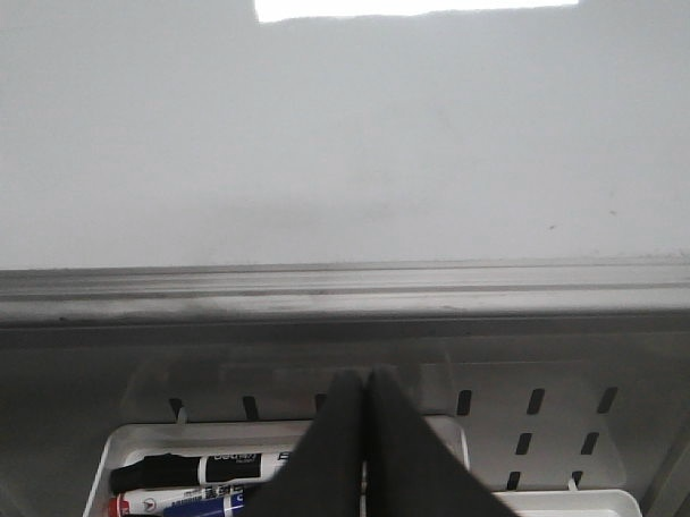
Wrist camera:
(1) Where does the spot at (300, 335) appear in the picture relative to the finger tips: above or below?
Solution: In the picture, the spot at (300, 335) is above the finger tips.
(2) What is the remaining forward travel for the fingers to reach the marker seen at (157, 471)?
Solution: Looks like 146 mm.
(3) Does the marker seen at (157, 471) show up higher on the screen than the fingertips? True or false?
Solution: False.
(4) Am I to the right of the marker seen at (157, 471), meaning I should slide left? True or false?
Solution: True.
